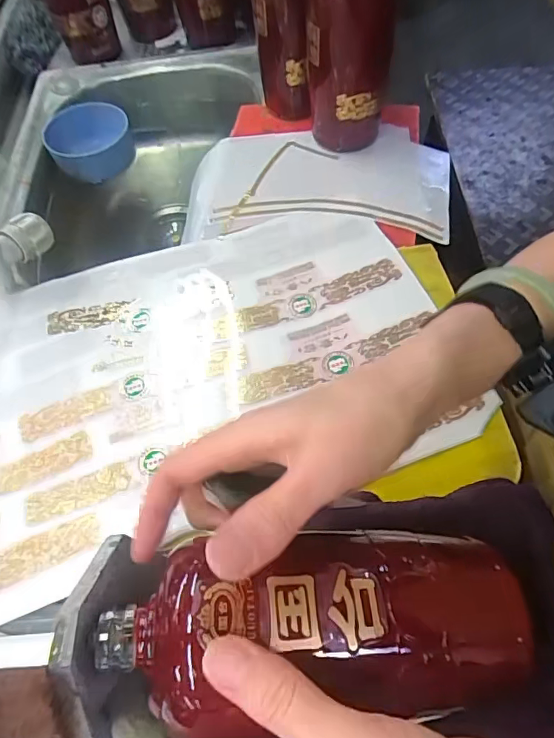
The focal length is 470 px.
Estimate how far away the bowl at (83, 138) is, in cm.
62.7
